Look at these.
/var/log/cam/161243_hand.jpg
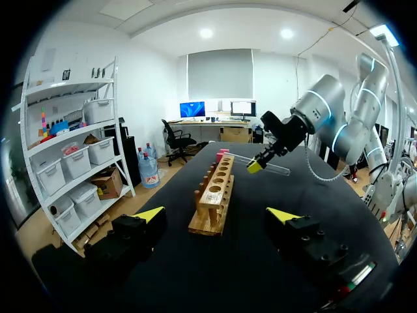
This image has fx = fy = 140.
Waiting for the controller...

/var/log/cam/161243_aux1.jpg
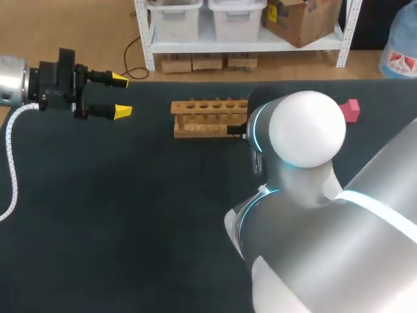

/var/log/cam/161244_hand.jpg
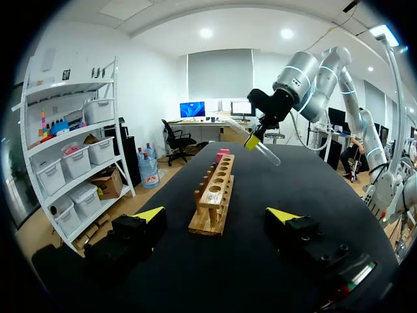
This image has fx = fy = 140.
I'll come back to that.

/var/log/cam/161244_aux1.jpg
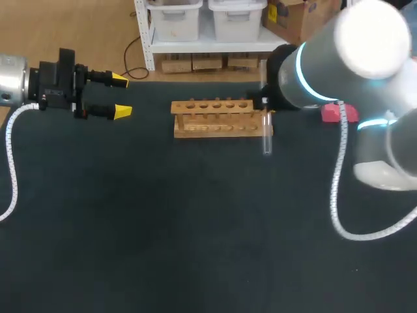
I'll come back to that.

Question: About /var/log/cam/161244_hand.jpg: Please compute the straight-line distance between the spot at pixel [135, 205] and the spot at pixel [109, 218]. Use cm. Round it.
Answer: 38 cm or so.

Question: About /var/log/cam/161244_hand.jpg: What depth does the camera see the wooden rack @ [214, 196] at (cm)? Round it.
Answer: Maybe 23 cm.

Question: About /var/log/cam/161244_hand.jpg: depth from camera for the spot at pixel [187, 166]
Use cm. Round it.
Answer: Looks like 56 cm.

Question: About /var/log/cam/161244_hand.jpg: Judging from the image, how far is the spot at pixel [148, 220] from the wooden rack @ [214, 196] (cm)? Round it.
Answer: It's about 16 cm.

